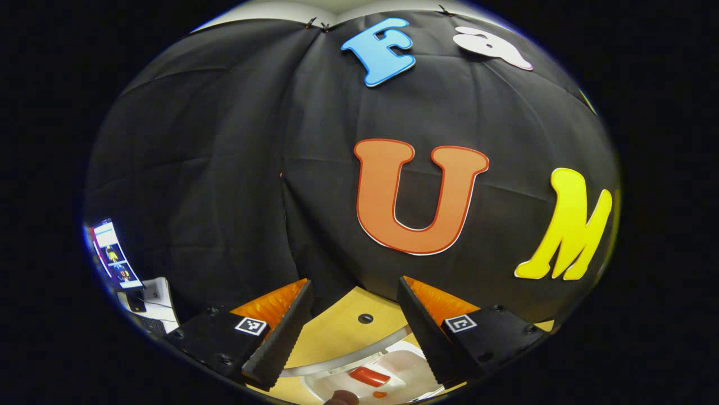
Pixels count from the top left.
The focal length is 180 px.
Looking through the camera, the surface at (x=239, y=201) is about 48cm away.
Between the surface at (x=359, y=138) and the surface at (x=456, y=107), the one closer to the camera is the surface at (x=456, y=107).
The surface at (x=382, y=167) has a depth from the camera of 38cm.
